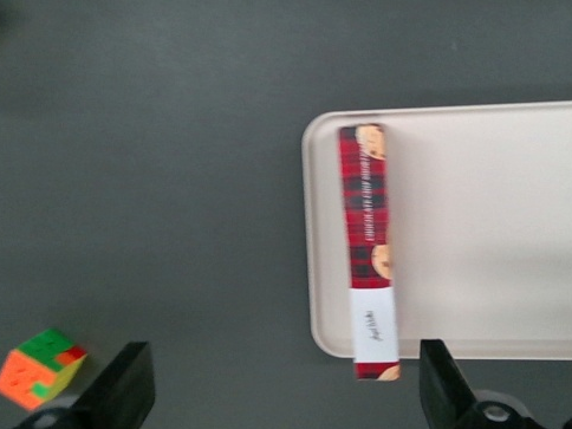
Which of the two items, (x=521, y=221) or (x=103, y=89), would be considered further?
(x=103, y=89)

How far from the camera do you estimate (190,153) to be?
0.49m

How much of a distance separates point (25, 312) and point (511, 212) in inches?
21.51

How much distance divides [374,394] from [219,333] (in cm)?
18.0

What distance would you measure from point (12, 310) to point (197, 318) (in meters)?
0.22

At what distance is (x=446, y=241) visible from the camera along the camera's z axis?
45.3 cm

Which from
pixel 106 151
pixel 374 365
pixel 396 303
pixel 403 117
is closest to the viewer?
pixel 374 365

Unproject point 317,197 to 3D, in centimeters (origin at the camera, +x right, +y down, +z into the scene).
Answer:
(3.3, -1.7, 47.0)

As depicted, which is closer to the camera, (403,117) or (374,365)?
(374,365)

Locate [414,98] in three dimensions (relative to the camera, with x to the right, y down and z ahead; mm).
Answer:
(126, -113, 437)

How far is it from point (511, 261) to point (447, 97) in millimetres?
175

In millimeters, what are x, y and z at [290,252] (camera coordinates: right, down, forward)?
(5, 39, 485)

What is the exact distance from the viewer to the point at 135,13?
1.552ft

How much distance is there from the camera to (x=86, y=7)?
0.48 metres

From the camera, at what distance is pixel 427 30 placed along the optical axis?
0.42m

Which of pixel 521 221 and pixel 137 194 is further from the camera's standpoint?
pixel 137 194

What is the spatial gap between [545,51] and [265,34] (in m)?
0.27

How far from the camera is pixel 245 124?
472mm

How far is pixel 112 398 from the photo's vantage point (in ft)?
0.41

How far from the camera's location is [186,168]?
0.49 meters

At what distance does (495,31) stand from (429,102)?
0.292 feet

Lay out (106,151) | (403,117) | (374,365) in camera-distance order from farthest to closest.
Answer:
(106,151) → (403,117) → (374,365)

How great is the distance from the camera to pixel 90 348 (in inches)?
21.49
